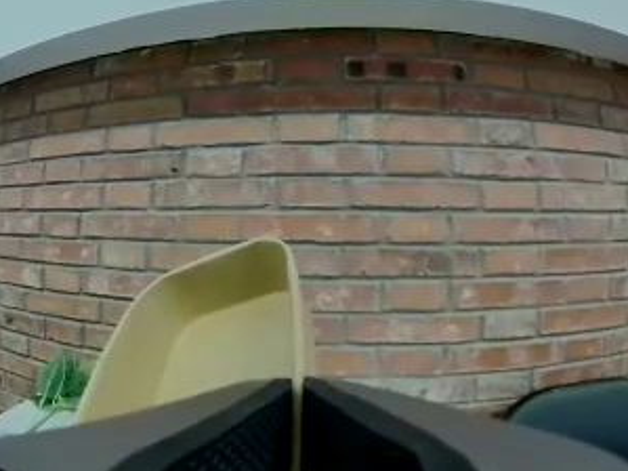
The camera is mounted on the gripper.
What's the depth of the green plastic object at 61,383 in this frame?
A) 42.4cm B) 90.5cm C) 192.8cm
A) 42.4cm
